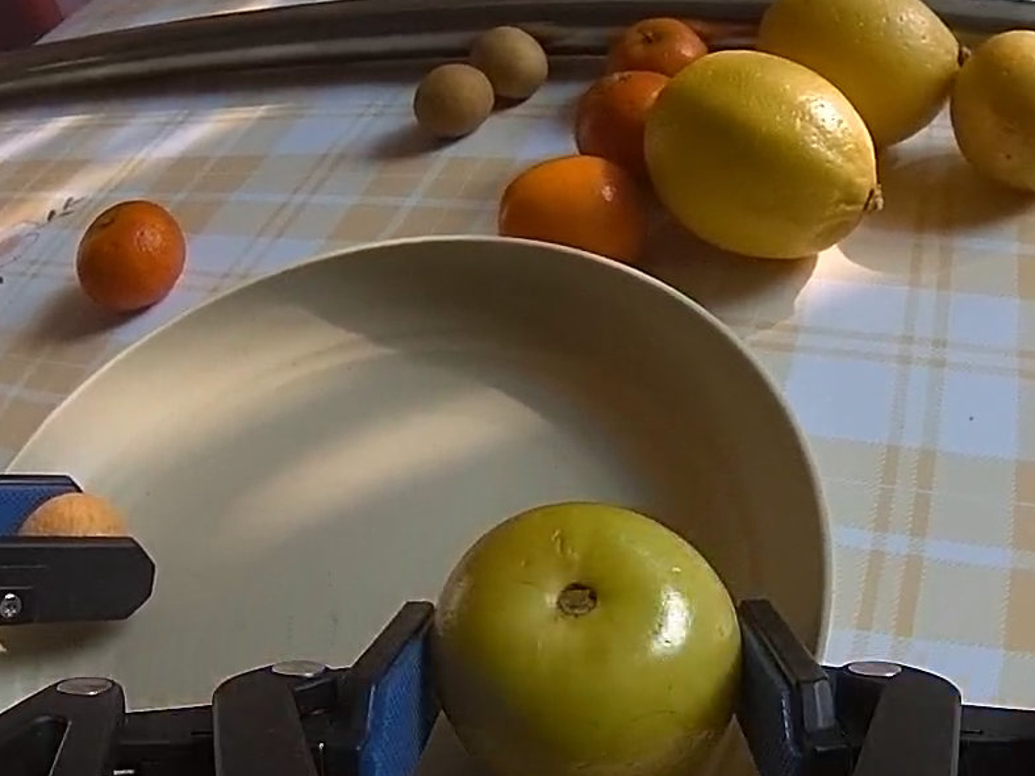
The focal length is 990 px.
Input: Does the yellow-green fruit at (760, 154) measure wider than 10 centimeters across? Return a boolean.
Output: False
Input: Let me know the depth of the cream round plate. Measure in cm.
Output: Close to 23.6 centimeters.
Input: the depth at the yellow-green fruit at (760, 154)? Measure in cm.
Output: Approximately 23.0 centimeters.
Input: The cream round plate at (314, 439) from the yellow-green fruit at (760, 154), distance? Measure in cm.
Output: The distance is about 12.9 centimeters.
